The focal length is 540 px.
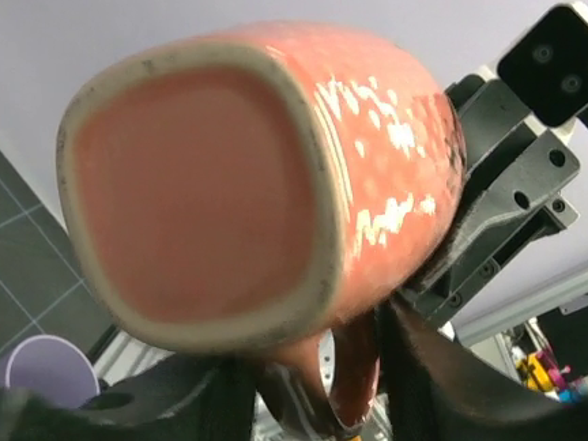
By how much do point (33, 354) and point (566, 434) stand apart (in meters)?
0.482

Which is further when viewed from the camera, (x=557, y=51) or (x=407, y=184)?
(x=557, y=51)

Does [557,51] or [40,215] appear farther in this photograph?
[40,215]

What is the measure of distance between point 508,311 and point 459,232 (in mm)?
653

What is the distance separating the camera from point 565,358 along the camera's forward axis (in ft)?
2.941

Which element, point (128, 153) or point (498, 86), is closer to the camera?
point (128, 153)

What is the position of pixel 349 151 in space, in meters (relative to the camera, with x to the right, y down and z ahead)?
(0.007, -0.009, 0.070)

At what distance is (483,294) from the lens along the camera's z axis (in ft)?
2.447

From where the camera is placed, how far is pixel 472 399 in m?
0.073

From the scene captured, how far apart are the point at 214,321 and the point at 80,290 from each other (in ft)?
2.223

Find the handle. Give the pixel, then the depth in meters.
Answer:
[355, 350], 0.125 meters

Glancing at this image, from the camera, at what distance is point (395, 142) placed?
0.275ft

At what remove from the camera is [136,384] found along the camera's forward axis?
85 mm

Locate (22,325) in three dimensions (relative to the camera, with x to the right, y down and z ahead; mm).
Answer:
(-294, 115, 595)

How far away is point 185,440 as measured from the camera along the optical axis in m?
0.067

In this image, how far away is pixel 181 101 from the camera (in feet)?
0.232

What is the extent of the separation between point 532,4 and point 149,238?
26.51 inches

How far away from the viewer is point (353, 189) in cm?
7.0
